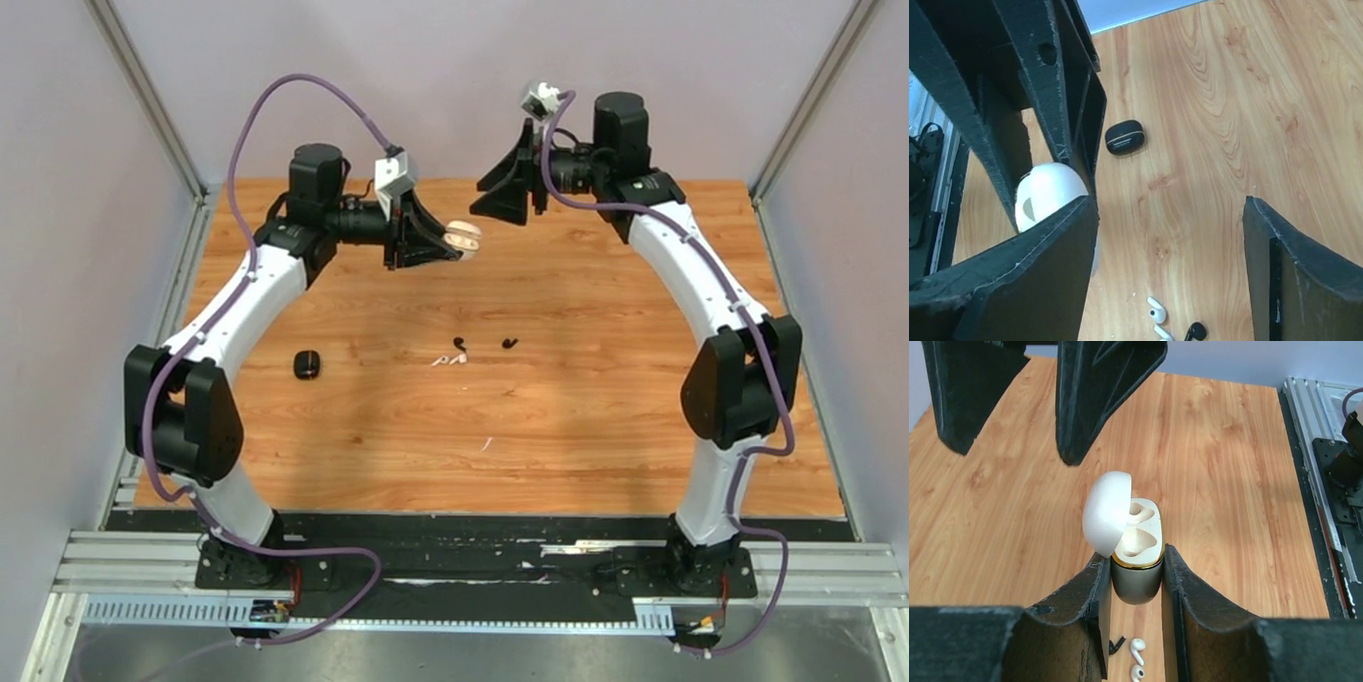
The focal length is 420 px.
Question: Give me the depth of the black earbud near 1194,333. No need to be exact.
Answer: 0.42 meters

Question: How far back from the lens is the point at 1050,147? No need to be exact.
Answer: 0.19 meters

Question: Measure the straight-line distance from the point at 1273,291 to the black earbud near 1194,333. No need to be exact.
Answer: 0.36 meters

